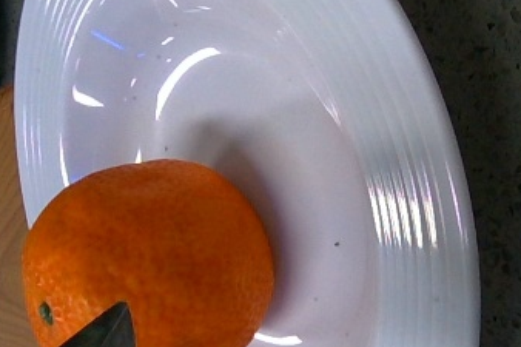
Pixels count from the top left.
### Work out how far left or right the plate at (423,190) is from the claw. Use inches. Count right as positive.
+0.5

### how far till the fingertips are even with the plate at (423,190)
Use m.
0.034

